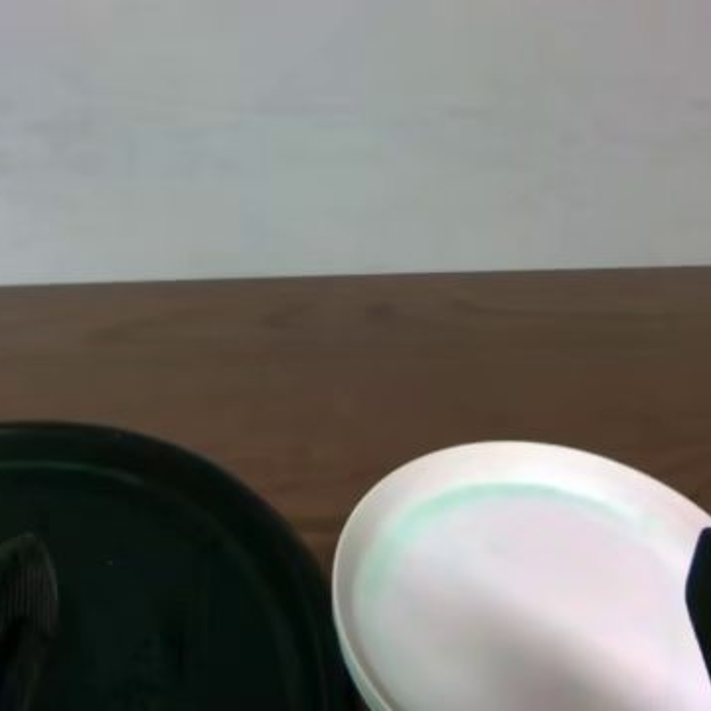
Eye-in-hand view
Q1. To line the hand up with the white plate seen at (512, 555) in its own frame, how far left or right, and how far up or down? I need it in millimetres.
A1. right: 75 millimetres, down: 153 millimetres

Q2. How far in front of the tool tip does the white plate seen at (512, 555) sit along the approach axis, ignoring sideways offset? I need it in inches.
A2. ~7.0 inches

